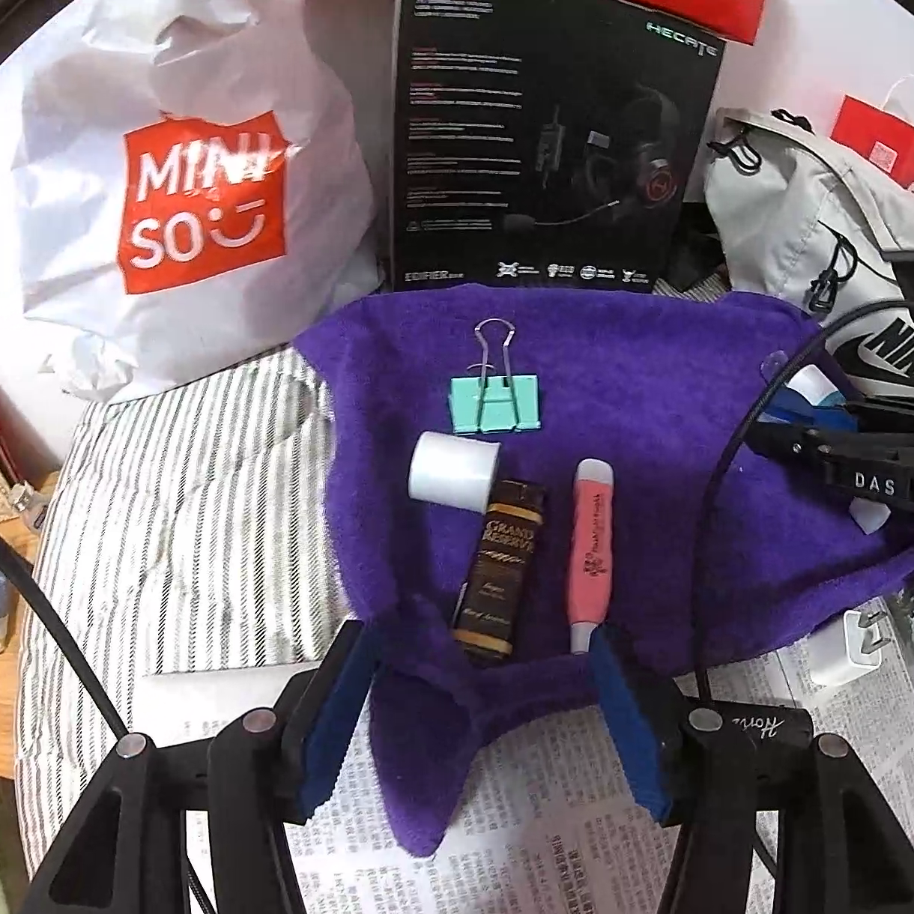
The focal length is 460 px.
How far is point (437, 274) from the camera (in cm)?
28.4
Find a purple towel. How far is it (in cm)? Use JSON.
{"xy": [640, 383], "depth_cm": 25.3}
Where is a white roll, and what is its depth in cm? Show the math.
Location: (454, 478)
Opposite edges: (410, 462), (492, 479)
Size in pixels = sqrt((492 - 410)^2 + (479 - 462)^2) = 84 px
True size: about 3.2 cm
Distance = focal length * true size / size in pixels = 460 * 3.2 / 84 = 17.5 cm
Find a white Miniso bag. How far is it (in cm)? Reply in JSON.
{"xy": [190, 195], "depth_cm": 13.3}
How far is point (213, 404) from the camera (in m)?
0.227
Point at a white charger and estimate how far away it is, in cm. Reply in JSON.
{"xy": [842, 652], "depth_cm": 14.5}
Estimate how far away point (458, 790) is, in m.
0.109
